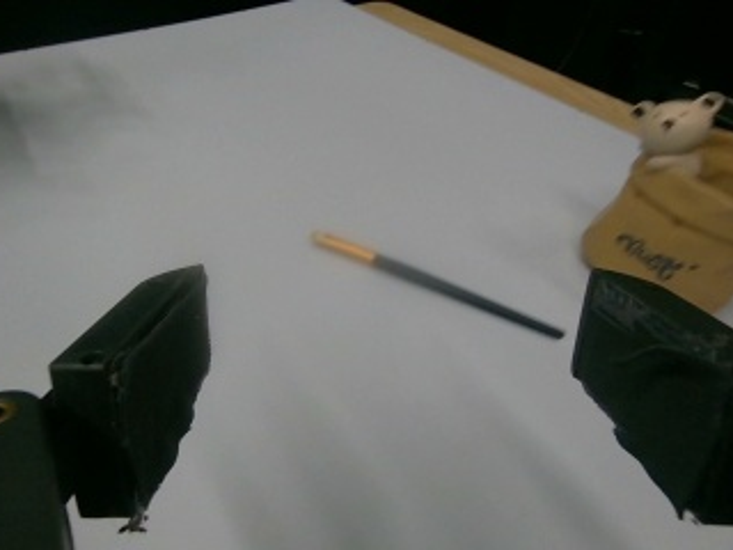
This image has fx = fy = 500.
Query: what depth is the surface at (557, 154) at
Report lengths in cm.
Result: About 39.4 cm
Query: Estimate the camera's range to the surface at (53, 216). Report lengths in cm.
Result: About 31.1 cm
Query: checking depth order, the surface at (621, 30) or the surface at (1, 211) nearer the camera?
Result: The surface at (1, 211)
